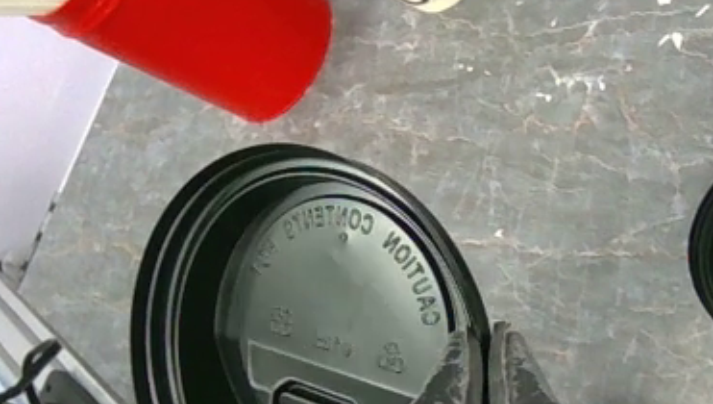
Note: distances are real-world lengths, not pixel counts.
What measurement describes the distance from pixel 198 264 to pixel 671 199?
0.241 m

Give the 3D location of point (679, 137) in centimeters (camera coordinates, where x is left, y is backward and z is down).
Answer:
(-14.8, -36.4, -3.0)

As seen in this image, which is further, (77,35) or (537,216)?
(77,35)

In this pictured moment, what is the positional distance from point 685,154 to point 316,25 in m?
0.283

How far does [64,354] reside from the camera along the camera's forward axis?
2.237 ft

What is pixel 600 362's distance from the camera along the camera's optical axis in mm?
358

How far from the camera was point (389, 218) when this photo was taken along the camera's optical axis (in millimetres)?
164

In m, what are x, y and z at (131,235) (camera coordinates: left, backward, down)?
(0.167, -0.667, 0.027)

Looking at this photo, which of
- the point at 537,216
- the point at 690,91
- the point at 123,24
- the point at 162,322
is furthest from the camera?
the point at 123,24

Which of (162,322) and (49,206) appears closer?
(162,322)

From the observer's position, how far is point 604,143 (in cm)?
39.2

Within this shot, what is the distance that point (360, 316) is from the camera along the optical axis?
0.172 m

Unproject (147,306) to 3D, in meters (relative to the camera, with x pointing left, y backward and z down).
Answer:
(0.045, -0.193, 0.024)

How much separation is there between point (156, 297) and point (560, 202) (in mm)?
253

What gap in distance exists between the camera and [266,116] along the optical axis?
58.4 cm

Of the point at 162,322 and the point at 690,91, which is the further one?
the point at 690,91

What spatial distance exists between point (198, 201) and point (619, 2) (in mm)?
298

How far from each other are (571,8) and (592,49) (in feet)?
0.100

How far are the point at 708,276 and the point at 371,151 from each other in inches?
9.43

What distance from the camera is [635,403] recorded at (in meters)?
0.340

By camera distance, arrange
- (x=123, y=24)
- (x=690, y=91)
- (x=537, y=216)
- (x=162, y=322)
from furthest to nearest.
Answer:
(x=123, y=24) > (x=537, y=216) > (x=690, y=91) > (x=162, y=322)

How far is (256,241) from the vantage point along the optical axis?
0.621 ft

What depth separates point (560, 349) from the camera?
0.375m
